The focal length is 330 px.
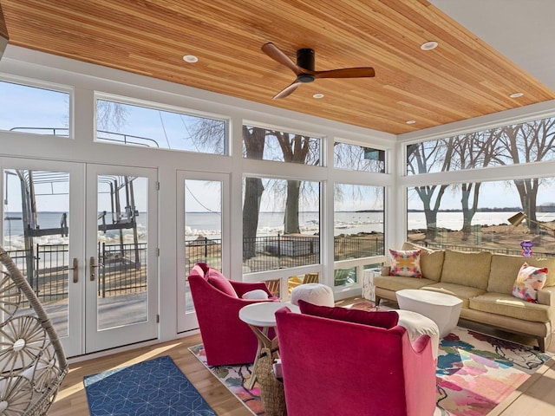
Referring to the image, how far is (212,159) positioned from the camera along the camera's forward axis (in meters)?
4.31

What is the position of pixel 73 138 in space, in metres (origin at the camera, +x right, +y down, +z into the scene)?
(-2.07, -0.71, 3.39)

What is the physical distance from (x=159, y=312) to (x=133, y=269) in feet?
1.92

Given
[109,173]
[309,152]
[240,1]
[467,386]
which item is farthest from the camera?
[309,152]

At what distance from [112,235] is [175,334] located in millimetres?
1387

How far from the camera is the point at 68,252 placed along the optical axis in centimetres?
338

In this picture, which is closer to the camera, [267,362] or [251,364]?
[267,362]

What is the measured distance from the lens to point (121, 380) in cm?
301

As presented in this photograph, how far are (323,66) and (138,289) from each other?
126 inches

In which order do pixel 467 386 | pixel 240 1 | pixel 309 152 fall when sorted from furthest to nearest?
pixel 309 152, pixel 467 386, pixel 240 1

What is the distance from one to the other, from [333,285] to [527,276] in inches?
104

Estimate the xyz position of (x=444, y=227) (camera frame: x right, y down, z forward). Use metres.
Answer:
(2.93, 0.34, 5.86)

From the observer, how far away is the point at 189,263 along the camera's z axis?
416 cm

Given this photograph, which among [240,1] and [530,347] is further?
[530,347]

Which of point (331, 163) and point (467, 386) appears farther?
point (331, 163)

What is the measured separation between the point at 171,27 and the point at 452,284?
476cm

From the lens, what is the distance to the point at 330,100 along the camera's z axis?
4.55 m

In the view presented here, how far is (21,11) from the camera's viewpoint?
252 centimetres

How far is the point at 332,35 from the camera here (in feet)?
9.39

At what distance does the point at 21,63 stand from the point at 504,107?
19.6 ft

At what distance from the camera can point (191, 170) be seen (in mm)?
4145

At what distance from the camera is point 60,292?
3.36 m

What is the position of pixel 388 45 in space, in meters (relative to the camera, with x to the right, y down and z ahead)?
(1.02, -1.49, 3.05)
